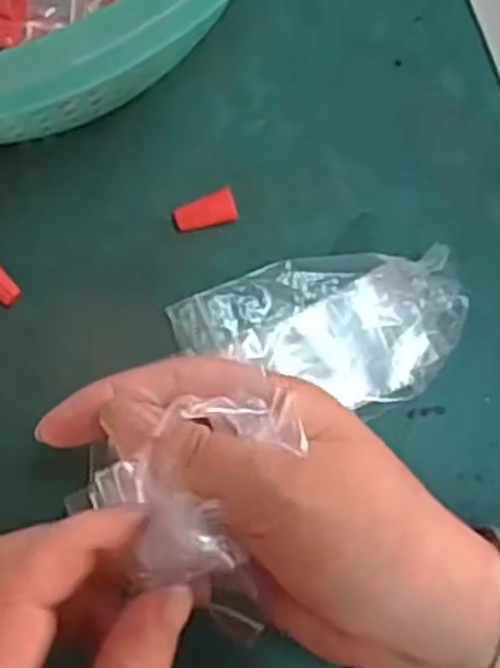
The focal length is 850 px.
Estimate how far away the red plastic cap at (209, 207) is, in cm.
32.3
